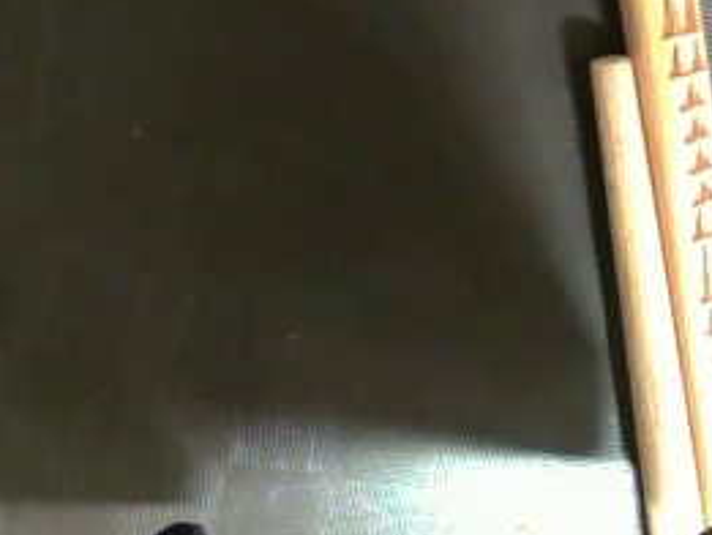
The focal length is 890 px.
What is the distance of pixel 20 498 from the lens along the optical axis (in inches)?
4.26

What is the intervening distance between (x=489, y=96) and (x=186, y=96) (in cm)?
3.2

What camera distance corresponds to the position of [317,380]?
104 millimetres

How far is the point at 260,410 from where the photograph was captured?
105 mm

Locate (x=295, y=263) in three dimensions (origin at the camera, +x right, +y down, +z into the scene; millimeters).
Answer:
(-6, 0, 100)

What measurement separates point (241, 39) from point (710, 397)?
0.067 meters

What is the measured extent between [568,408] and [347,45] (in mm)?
50

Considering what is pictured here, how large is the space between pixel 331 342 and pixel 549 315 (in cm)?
2.6

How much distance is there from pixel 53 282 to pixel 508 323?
5.1 cm

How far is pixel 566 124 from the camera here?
0.095 metres

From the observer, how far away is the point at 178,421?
105 mm

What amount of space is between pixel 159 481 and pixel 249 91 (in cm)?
4.7

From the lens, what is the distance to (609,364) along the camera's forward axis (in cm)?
10.4

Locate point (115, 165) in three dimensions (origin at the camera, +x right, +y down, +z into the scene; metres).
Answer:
(-0.025, -0.011, 0.096)

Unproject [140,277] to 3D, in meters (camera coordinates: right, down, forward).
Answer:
(-0.023, 0.001, 0.100)

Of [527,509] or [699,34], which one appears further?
[527,509]

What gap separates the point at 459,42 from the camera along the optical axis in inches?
3.64

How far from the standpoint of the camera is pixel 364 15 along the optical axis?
0.092 meters

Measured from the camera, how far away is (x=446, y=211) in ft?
0.323
